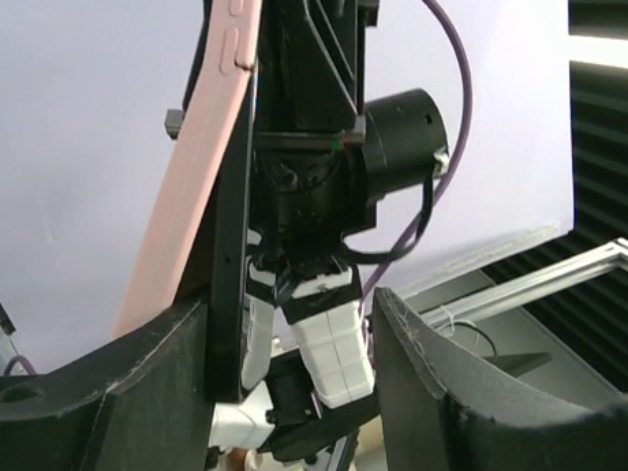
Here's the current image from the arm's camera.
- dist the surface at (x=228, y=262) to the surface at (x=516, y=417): 7.8 cm.
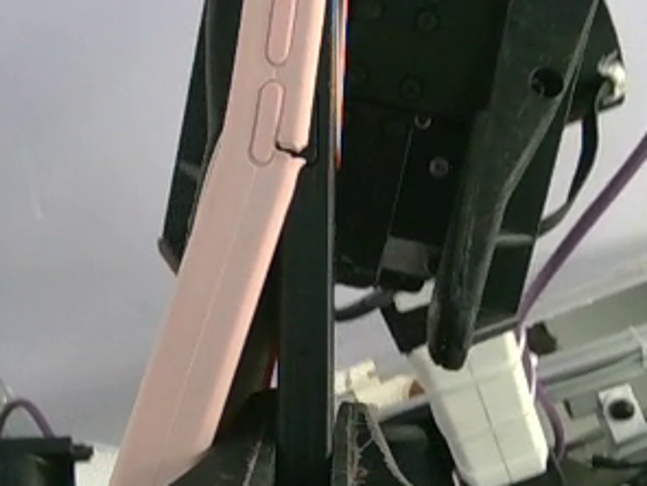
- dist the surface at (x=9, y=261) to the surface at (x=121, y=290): 10.1 cm.
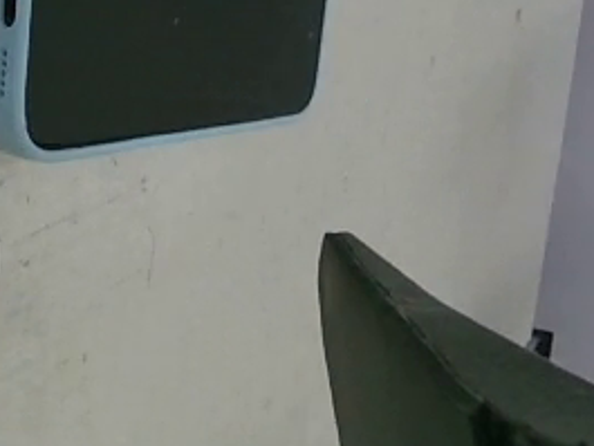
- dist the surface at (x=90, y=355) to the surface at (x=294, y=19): 12.7 cm.
